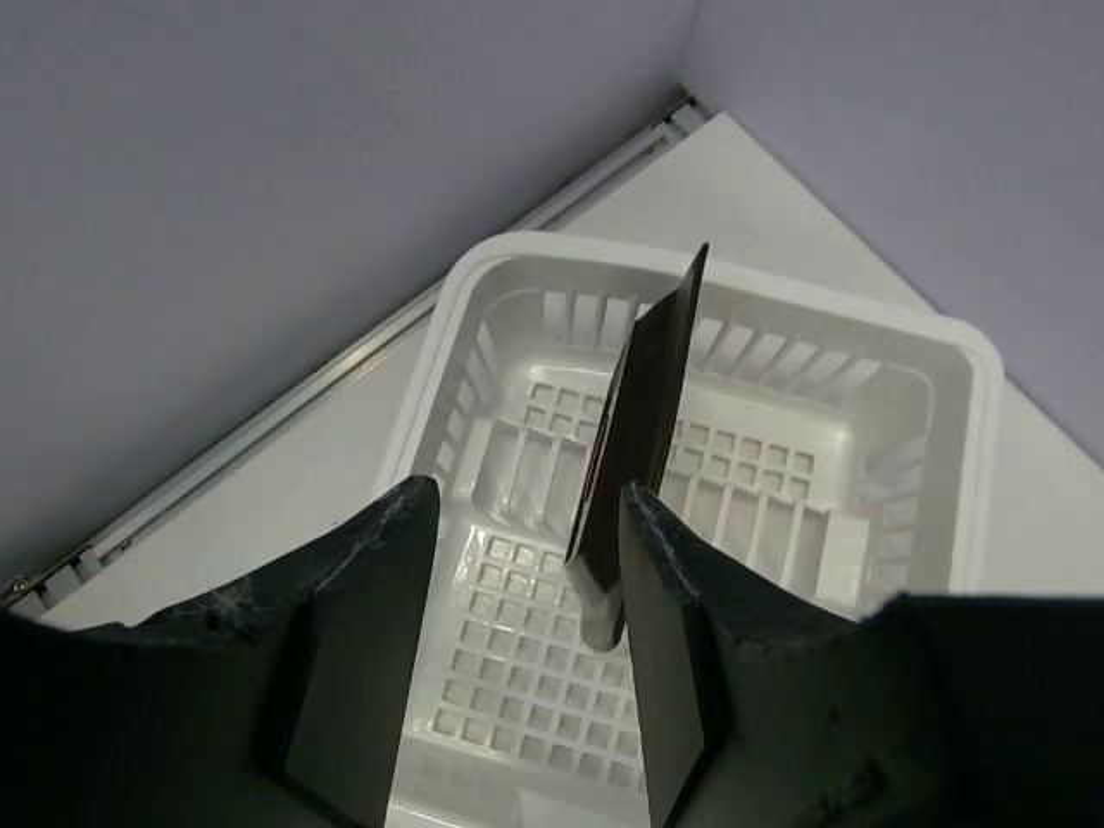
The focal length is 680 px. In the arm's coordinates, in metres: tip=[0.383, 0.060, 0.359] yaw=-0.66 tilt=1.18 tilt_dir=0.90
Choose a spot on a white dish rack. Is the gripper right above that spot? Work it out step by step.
White dish rack: at (837, 426)
Spot straight below the gripper: (527, 585)
Offset right in the image ~ 0.222 m
Offset up in the image ~ 0.113 m
Image right, in the arm's axes = (cos(yaw), sin(yaw)) = (cos(-0.66), sin(-0.66)) = (0.790, -0.613)
Image up, in the arm's axes = (-sin(yaw), cos(yaw)) = (0.613, 0.790)
Move = offset right * image right + offset up * image up = 0.222 * (0.790, -0.613) + 0.113 * (0.613, 0.790) = (0.245, -0.047) m
Target = tip + move = (0.383, 0.060) + (0.245, -0.047) = (0.628, 0.013) m
Length of the move = sqrt(0.245**2 + (-0.047)**2) = 0.249 m
Lined up (within 0.02 m)? 0.249 >= 0.02, so no
